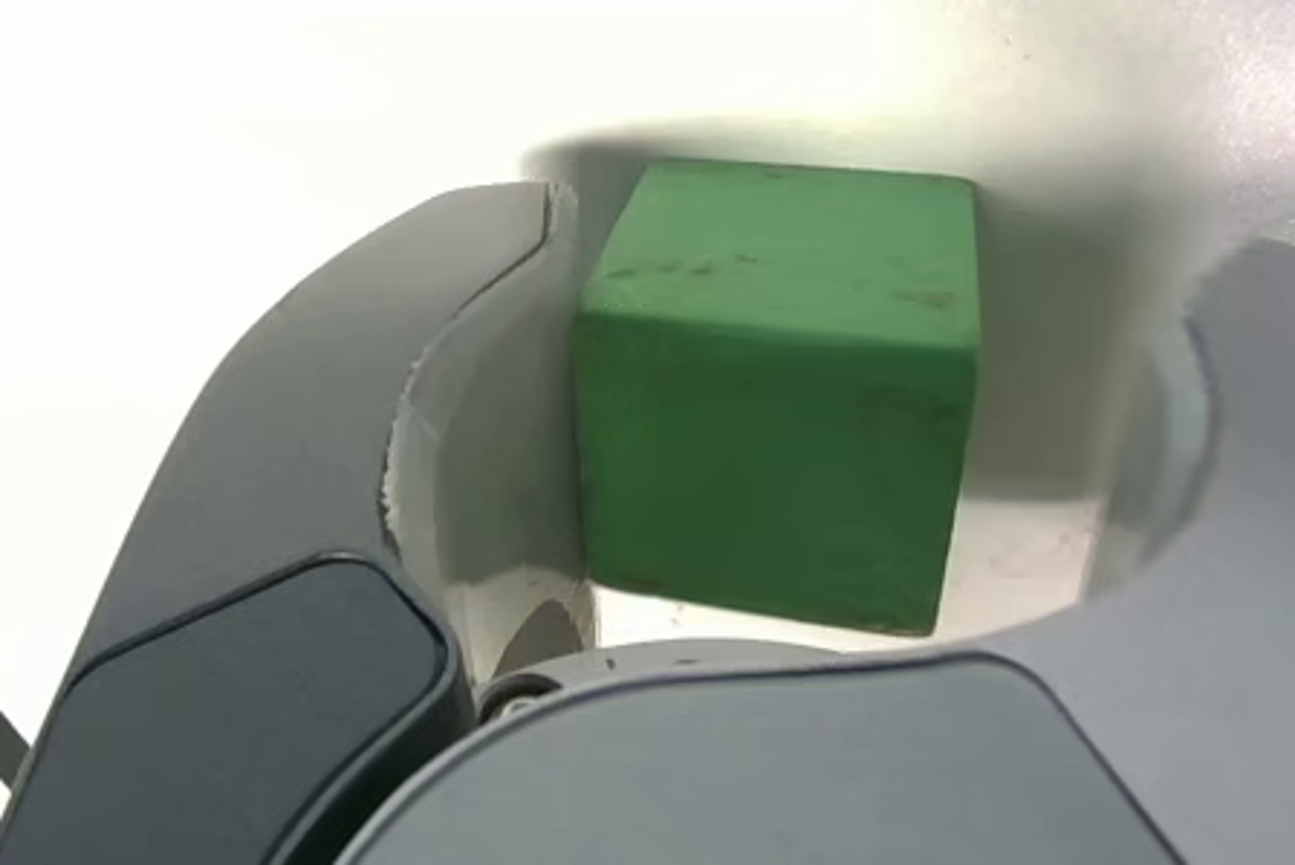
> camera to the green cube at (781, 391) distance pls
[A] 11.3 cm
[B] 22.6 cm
A
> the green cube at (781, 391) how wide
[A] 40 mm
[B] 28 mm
A
